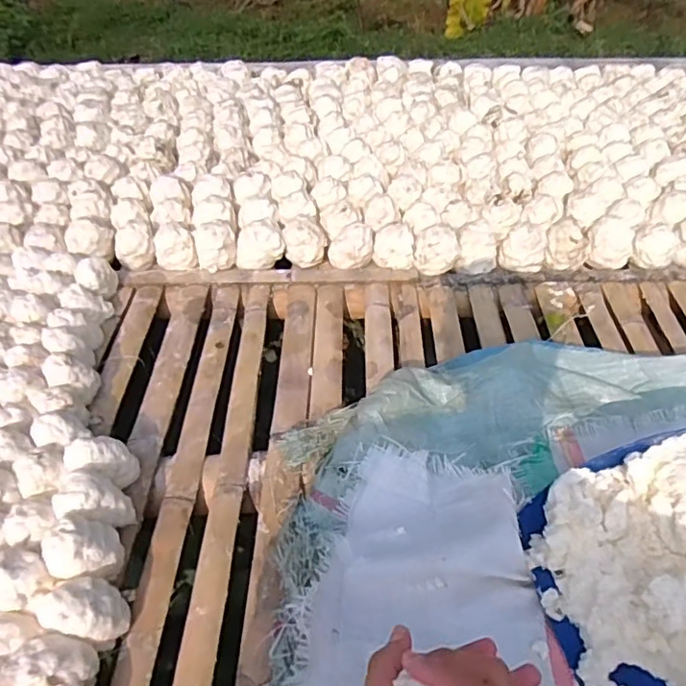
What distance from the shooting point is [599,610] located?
0.64 m

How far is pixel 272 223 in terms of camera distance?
1.13 metres

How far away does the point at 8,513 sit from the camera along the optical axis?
67.7 centimetres

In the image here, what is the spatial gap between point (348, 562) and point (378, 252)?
62.1 centimetres

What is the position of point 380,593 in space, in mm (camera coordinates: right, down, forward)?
(42, 275, 657)

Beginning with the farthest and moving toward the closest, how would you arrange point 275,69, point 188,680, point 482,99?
point 275,69, point 482,99, point 188,680

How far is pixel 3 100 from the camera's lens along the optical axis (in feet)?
4.94

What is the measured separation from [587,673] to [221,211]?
93.7cm

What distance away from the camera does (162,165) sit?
4.325ft

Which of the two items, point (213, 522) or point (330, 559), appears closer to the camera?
point (330, 559)

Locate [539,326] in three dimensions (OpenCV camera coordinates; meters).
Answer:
(0.345, -0.030, 1.051)

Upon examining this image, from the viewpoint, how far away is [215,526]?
0.75 m

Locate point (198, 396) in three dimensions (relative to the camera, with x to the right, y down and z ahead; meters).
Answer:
(-0.222, 0.082, 0.919)

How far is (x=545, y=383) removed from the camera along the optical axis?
90.6cm

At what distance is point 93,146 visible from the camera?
1.34 meters

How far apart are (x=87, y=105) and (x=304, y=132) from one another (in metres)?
0.56

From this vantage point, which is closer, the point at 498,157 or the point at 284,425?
the point at 284,425

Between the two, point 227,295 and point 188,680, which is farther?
point 227,295

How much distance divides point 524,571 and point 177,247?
0.80 meters

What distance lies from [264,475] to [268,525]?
0.08 m

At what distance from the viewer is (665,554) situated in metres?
0.65

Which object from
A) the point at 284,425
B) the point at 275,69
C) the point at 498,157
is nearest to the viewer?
the point at 284,425

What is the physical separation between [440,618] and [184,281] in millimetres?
740
